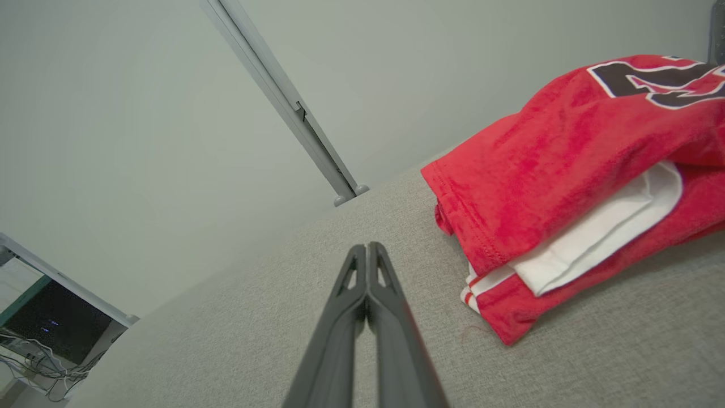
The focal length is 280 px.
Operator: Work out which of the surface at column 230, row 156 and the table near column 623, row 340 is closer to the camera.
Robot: table near column 623, row 340
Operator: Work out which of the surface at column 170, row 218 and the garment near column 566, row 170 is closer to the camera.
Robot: garment near column 566, row 170
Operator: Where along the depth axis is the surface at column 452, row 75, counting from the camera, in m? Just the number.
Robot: 0.655
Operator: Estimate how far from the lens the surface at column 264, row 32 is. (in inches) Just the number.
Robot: 24.3
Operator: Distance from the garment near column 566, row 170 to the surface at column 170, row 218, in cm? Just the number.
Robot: 100.6
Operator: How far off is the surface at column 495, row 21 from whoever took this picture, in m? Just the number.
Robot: 0.598
